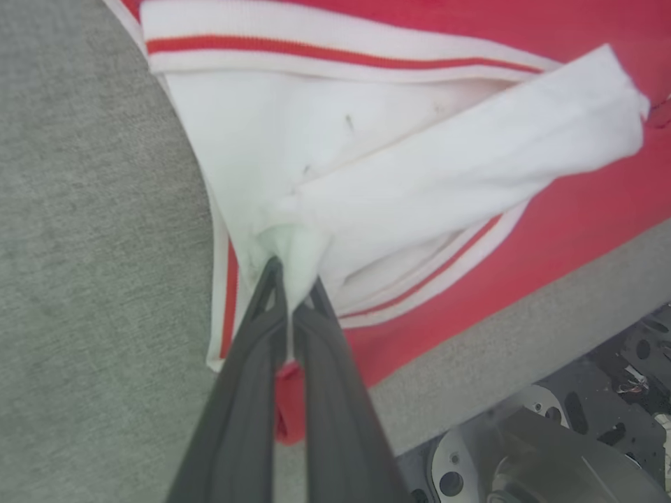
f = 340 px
<question>Camera distance of the point at (126,334)?</question>
<answer>About 4.2 inches</answer>
<question>which of the point at (361,322) and the point at (61,243) does the camera see from farther away</question>
<answer>The point at (361,322)</answer>
<question>In this image, which is closer: the point at (486,355) or the point at (321,353)?</question>
<answer>The point at (321,353)</answer>
<question>Let me know the depth of the point at (166,207).</question>
<answer>About 4.2 inches</answer>
<question>Is the point at (89,24) out past 1.7 inches from the camera? (yes/no)</question>
<answer>Yes</answer>
